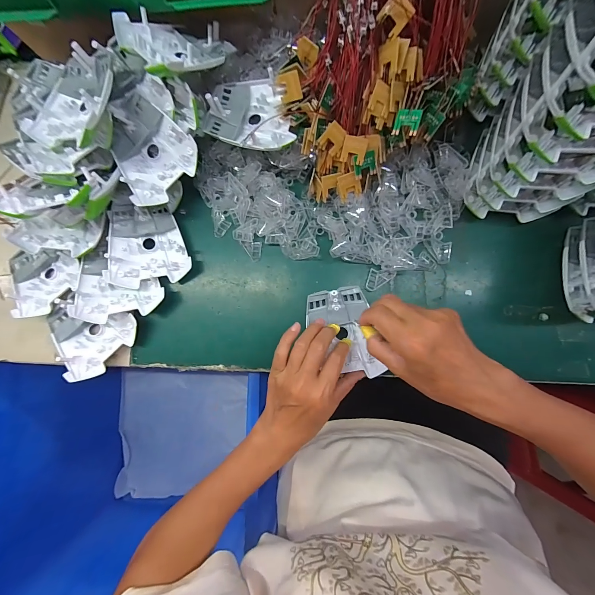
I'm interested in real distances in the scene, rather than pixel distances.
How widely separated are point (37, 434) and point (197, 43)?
737mm

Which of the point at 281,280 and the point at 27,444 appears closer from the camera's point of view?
the point at 281,280

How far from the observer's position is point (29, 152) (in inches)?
11.93

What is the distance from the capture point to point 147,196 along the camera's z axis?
335 mm

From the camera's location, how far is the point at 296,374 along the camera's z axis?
0.281 m

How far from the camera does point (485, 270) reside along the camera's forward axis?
33.8 centimetres

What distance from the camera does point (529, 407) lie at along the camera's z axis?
22.7cm

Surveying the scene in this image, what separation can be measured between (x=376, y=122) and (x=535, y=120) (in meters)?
0.138

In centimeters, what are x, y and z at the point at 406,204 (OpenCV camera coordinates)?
(13.4, -11.4, 33.5)

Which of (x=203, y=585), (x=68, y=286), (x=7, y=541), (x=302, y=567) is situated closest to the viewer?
(x=302, y=567)

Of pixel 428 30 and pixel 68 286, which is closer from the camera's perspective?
pixel 428 30

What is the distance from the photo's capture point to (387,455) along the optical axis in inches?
14.43

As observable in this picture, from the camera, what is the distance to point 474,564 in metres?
0.217

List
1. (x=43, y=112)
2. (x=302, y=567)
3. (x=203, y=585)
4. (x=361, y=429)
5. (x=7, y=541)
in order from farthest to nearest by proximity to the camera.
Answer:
(x=7, y=541)
(x=361, y=429)
(x=43, y=112)
(x=203, y=585)
(x=302, y=567)

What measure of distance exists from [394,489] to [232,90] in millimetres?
519

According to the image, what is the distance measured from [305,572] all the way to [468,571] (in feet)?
0.419

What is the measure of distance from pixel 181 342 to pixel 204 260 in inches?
4.62

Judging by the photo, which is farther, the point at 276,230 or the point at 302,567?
the point at 276,230

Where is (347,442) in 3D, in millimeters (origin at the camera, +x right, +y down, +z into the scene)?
(73, 211, 397)

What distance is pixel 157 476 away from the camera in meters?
0.768

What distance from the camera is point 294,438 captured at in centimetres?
28.8

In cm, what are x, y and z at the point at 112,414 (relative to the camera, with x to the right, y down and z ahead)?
(-49.4, 31.3, 73.0)

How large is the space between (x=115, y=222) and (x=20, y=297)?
0.542 feet
